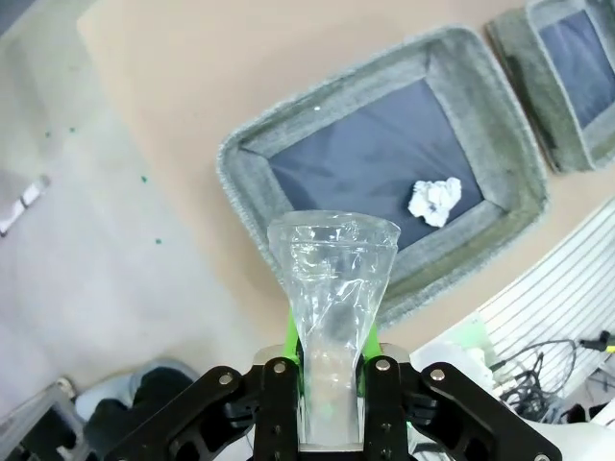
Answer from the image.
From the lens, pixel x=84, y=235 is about 47.0 in away.
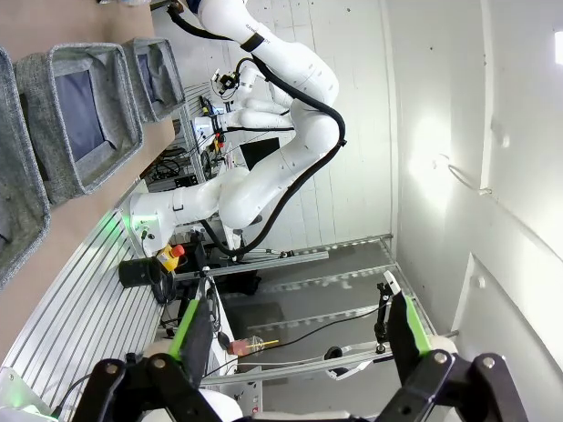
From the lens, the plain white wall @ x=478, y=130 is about 81.8 in away.
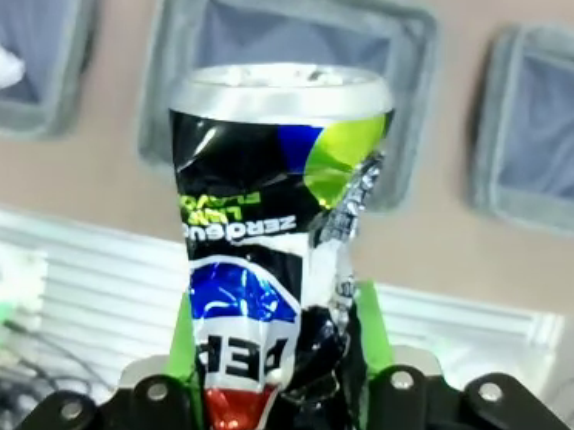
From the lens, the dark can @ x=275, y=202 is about 4.2 in away.
